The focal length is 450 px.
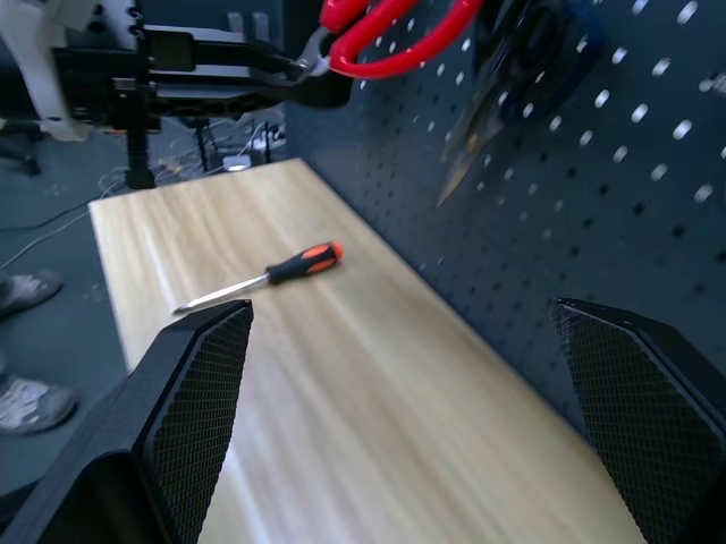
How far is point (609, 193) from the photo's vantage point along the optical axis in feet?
0.873

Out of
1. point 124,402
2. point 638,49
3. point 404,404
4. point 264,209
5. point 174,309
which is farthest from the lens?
point 264,209

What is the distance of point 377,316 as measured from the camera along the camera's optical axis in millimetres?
437

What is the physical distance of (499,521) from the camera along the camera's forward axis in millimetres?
298

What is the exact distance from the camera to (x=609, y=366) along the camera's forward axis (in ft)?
0.271

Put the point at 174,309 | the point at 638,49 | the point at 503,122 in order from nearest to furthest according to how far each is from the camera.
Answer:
1. the point at 638,49
2. the point at 503,122
3. the point at 174,309

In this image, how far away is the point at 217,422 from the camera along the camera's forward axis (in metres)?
0.081

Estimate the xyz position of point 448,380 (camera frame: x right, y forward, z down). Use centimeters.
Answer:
(7.8, 38.4, 9.4)

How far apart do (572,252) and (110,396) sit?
11.84 inches

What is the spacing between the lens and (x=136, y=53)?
0.191 m

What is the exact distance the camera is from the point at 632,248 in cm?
26.6

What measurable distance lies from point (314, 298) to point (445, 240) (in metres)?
0.141

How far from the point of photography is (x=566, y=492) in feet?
1.032

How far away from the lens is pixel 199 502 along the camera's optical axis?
7.1 cm

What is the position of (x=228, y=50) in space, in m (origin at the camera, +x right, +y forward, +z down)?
(-0.064, 0.221, -0.109)

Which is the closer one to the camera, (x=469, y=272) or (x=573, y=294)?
(x=573, y=294)

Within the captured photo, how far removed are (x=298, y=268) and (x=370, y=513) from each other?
24.6cm

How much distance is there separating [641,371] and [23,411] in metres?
1.266

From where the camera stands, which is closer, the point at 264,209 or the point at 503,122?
the point at 503,122

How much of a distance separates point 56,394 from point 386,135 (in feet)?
3.454

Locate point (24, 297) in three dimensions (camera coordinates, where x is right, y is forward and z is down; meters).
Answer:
(-0.976, 1.298, 0.079)

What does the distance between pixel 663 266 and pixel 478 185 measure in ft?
0.487
